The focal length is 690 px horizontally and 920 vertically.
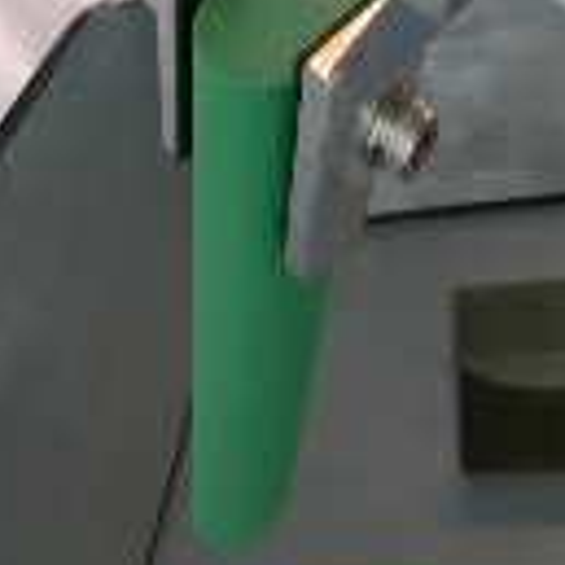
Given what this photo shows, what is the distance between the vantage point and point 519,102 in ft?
2.094

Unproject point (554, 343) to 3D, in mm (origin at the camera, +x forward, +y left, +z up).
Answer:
(514, -194, -34)

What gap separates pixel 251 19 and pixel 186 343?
462 millimetres

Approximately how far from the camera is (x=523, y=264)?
58.9 centimetres

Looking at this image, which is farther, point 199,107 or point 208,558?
point 208,558

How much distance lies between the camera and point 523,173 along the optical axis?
0.631 meters

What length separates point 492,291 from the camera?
0.523 meters

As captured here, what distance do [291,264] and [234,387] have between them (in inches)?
1.88

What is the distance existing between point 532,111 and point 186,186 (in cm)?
32.0

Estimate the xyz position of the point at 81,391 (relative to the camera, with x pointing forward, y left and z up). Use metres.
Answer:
(0.488, 0.147, -0.060)

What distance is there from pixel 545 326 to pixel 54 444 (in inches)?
13.98

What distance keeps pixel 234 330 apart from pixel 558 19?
1.880 feet

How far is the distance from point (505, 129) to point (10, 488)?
475mm

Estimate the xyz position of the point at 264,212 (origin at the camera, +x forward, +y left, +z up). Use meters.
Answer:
(0.135, 0.004, 0.010)

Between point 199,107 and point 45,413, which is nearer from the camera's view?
point 199,107

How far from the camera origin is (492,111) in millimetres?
642

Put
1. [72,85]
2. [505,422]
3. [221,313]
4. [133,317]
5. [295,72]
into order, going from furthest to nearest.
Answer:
[72,85] > [133,317] > [505,422] > [221,313] > [295,72]

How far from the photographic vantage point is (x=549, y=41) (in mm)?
638

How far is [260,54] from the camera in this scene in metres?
0.124

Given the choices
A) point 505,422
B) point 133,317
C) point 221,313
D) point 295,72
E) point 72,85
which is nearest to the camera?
point 295,72

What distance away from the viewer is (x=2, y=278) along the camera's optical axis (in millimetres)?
483

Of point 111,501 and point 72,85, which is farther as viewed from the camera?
point 72,85

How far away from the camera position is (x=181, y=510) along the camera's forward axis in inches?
19.47
